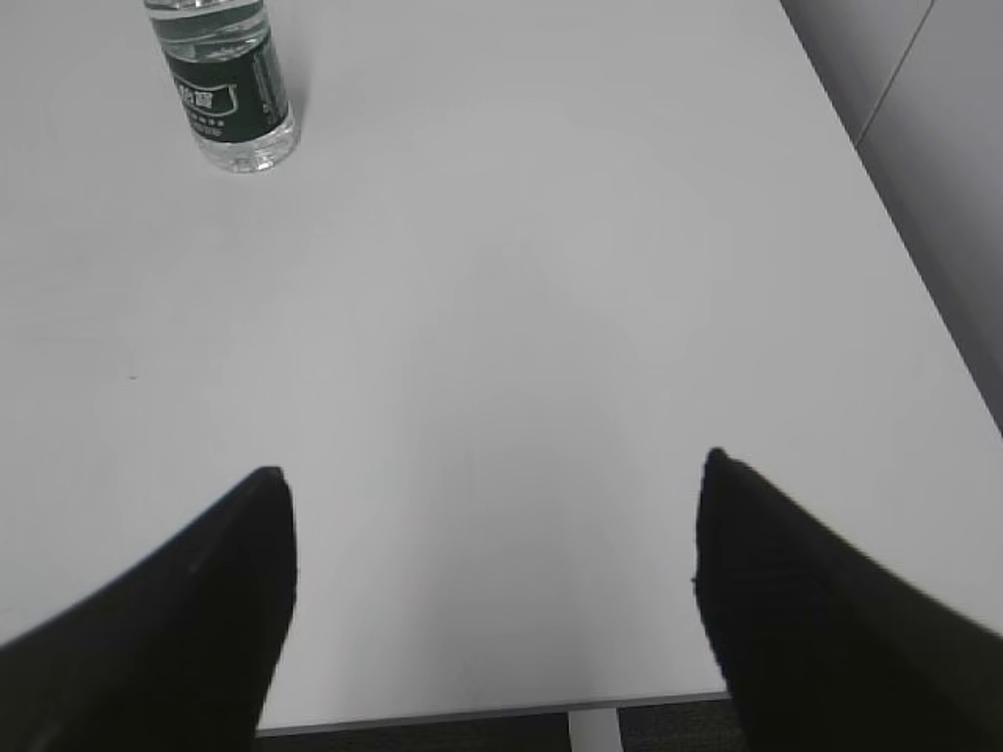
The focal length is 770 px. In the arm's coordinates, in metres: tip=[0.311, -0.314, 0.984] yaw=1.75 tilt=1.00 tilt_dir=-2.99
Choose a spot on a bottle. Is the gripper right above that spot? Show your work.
Bottle: at (217, 46)
Spot straight below the gripper: (467, 710)
Error right in the picture ≈ -0.132 m
Error up in the picture ≈ 0.307 m
Picture right, in the arm's axes = (cos(yaw), sin(yaw)) = (cos(1.75), sin(1.75)) = (-0.178, 0.984)
Picture up, in the arm's axes = (-sin(yaw), cos(yaw)) = (-0.984, -0.178)
Move = error right * picture right + error up * picture up = -0.132 * (-0.178, 0.984) + 0.307 * (-0.984, -0.178) = (-0.279, -0.185) m
New position = tip + move = (0.311, -0.314) + (-0.279, -0.185) = (0.032, -0.499) m
Distance to move = sqrt((-0.279)^2 + (-0.185)^2) = 0.335 m
Lined up (within 0.02 m)? 0.335 >= 0.02, so no
